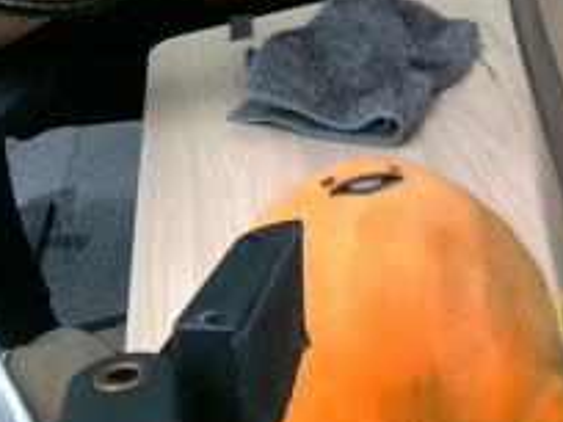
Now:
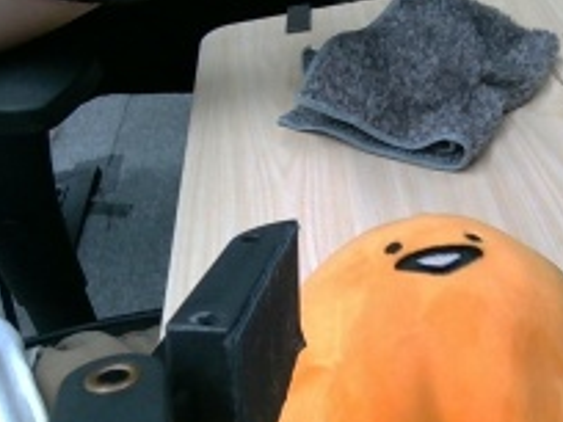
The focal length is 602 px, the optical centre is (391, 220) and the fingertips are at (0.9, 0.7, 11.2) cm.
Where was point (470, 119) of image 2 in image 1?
[402, 99]
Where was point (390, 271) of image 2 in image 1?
[324, 198]
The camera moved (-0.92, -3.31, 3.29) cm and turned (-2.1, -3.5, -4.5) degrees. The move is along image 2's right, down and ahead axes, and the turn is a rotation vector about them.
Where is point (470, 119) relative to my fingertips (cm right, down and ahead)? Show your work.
Same point in image 1: (402, 99)
Lens distortion: small
Without the rotation = (402, 99) rotated by (2.1, 3.5, 4.5) degrees = (450, 78)
Parallax in y = 78 - 119 = -41 px
Pixels from centre = 78 - 220 = -142 px
Depth = (focal length * move down - pixels from centre * move ahead) / parallax = (602 * (-3.31) - (-142) * 3.29) / (-41) = (-1992.62 - (-467.18)) / (-41) = -1525.44 / (-41) = 37.2 cm
Right of the camera = (x - centre x) * depth / focal length = (470 - 391) * 37.2 / 602 = 4.9 cm
Down from the camera = (y - centre y) * depth / focal length = (119 - 220) * 37.2 / 602 = -6.2 cm
Offset = (right, down, depth) - fingertips = (4.9, -6.2, 37.2) - (0.9, 0.7, 11.2) = (4.0, -6.9, 26.0) cm
Between the fingers? no
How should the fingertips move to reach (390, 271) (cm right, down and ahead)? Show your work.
Same point in image 1: (324, 198)
Lens distortion: small
Without the rotation = (324, 198) rotated by (2.1, 3.5, 4.5) degrees = (364, 172)
Parallax in y = 172 - 271 = -99 px
Pixels from centre = 172 - 220 = -48 px
Depth = (focal length * move down - pixels from centre * move ahead) / parallax = (602 * (-3.31) - (-48) * 3.29) / (-99) = (-1992.62 - (-157.92)) / (-99) = -1834.7 / (-99) = 18.5 cm
Right of the camera = (x - centre x) * depth / focal length = (390 - 391) * 18.5 / 602 = 0.0 cm
Down from the camera = (y - centre y) * depth / focal length = (271 - 220) * 18.5 / 602 = 1.6 cm
Offset = (right, down, depth) - fingertips = (0.0, 1.6, 18.5) - (0.9, 0.7, 11.2) = (-0.9, 0.9, 7.3) cm
Between the fingers? no
